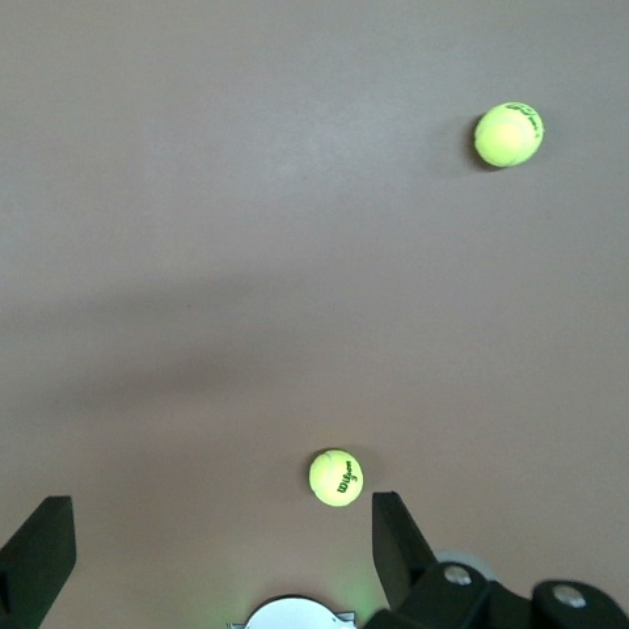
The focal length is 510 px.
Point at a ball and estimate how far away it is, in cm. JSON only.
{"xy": [509, 131], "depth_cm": 53.2}
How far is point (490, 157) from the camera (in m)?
0.558
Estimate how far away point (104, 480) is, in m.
0.698
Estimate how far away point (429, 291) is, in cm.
62.8
